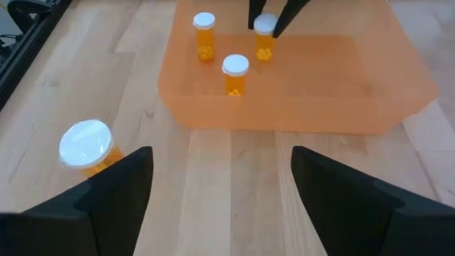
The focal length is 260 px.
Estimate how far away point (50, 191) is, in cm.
26.6
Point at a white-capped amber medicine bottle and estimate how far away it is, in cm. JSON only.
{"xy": [90, 152], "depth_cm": 21.5}
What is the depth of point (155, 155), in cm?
28.1
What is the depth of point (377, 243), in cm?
6.3
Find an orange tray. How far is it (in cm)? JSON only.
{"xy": [345, 82], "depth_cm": 32.0}
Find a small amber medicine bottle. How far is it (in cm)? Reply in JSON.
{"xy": [234, 67], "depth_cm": 26.3}
